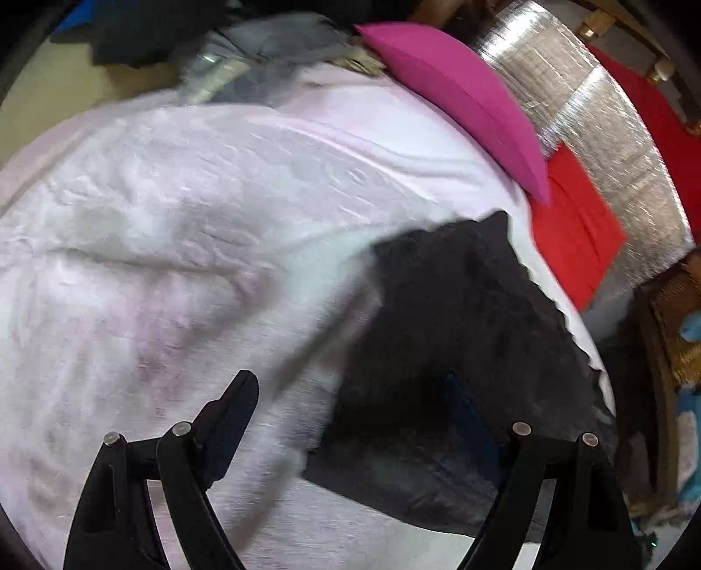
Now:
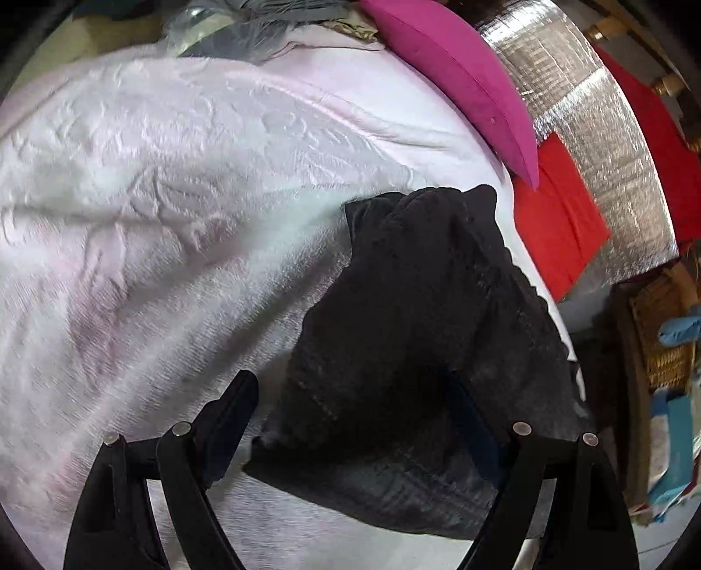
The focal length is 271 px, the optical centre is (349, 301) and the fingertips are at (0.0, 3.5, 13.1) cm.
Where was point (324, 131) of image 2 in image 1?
[347, 173]
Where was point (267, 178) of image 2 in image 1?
[301, 224]
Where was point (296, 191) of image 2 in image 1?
[328, 235]
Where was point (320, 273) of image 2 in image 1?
[355, 309]
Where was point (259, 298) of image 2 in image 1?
[306, 335]
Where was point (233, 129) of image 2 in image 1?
[266, 178]
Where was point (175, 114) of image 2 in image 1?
[209, 165]
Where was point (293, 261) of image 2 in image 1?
[331, 300]
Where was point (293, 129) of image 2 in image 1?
[320, 174]
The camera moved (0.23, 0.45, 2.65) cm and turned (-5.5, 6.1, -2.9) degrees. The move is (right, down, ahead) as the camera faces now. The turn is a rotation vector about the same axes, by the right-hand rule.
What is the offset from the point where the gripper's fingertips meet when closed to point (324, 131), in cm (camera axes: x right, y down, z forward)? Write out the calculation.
Same point in image 1: (347, 173)
Lens distortion: too large to triangulate
Depth by eye ≈ 24.8 cm
Right of the camera ≈ -2.6 cm
Down from the camera ≈ -18.2 cm
From the fingertips = (right, down, depth) − fingertips = (-2.6, -18.2, 24.8) − (0.0, 3.5, 13.1) = (-2.6, -21.7, 11.7) cm
Between the fingers? no
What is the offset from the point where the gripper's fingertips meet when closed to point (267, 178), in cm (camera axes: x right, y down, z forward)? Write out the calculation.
Same point in image 1: (301, 224)
Lens distortion: too large to triangulate
Depth by eye ≈ 17.2 cm
Right of the camera ≈ -5.9 cm
Down from the camera ≈ -8.7 cm
From the fingertips = (right, down, depth) − fingertips = (-5.9, -8.7, 17.2) − (0.0, 3.5, 13.1) = (-5.9, -12.2, 4.1) cm
Between the fingers? no
